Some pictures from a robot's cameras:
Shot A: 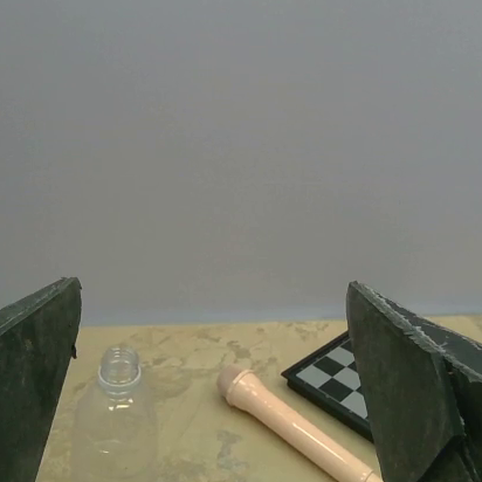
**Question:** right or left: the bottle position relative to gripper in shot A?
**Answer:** left

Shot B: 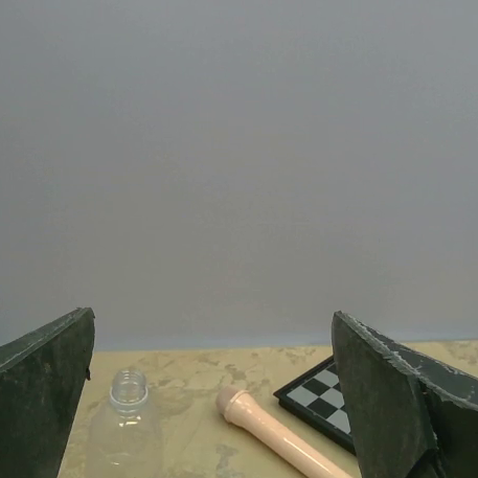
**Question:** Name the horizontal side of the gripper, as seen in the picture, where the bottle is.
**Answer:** left

